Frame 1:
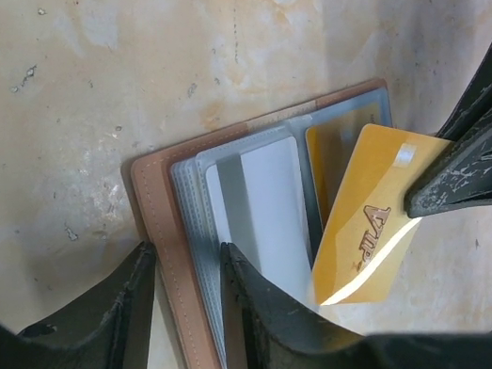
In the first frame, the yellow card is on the right.
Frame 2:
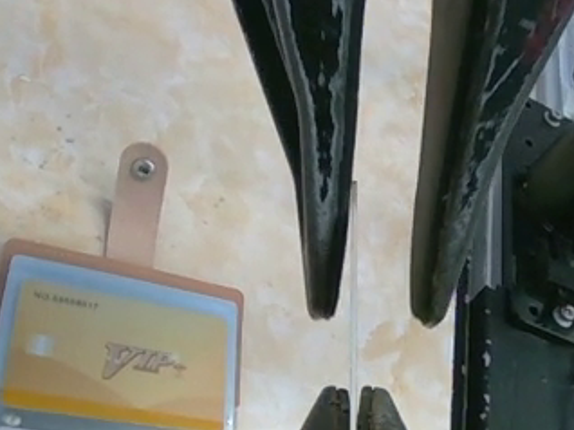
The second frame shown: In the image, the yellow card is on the left.
